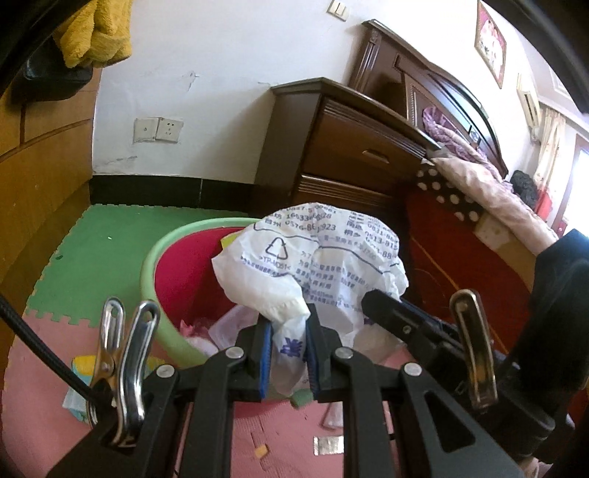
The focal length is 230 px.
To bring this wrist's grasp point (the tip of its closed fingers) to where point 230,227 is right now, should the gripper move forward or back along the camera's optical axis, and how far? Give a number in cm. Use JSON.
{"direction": "forward", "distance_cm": 18.7}

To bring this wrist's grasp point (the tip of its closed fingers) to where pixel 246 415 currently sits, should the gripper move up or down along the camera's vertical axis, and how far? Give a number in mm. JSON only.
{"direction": "down", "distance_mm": 224}

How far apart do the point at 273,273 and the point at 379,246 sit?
0.07 metres

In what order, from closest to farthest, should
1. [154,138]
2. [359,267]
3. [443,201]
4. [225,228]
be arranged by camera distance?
1. [359,267]
2. [225,228]
3. [443,201]
4. [154,138]

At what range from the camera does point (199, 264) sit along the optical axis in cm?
30.9

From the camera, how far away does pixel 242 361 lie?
3.04 inches

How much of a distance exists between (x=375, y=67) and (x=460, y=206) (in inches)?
25.90

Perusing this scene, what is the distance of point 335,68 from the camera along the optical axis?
0.65m

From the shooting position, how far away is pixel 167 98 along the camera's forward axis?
0.56 metres

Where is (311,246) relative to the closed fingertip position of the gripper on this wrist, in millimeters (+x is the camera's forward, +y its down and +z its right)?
(4, -38, 17)

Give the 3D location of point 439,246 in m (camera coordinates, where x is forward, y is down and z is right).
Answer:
(0.539, -0.015, 0.445)

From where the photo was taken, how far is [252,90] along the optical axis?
63.9cm

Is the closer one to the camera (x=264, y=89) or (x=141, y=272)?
(x=141, y=272)

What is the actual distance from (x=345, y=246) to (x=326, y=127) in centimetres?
41.3

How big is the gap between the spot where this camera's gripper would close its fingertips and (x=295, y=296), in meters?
0.03

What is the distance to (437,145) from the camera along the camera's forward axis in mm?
525

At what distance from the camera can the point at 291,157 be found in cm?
53.4

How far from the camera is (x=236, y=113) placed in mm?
675

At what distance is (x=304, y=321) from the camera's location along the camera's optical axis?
0.346ft

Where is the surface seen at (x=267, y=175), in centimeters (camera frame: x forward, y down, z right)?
(70.1, -24.7, -5.5)

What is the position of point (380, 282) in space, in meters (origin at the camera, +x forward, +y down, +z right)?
(0.135, 0.020, 0.061)

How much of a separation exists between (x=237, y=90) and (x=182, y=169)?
352 millimetres

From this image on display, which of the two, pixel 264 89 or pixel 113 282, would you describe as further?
pixel 264 89

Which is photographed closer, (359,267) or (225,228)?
(359,267)

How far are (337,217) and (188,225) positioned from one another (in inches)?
7.79

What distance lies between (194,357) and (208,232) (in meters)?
0.20

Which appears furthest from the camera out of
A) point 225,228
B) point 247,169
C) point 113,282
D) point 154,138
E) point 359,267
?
point 247,169
